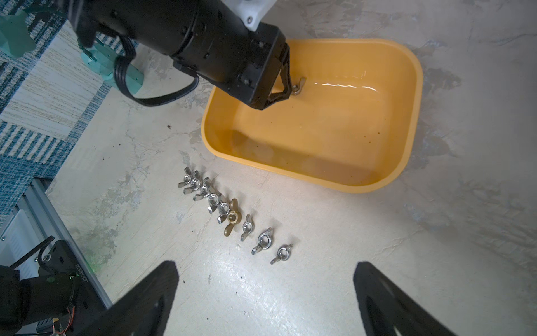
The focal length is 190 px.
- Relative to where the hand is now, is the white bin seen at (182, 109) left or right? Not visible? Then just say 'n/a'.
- n/a
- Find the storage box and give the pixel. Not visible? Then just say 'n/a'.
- (407, 151)
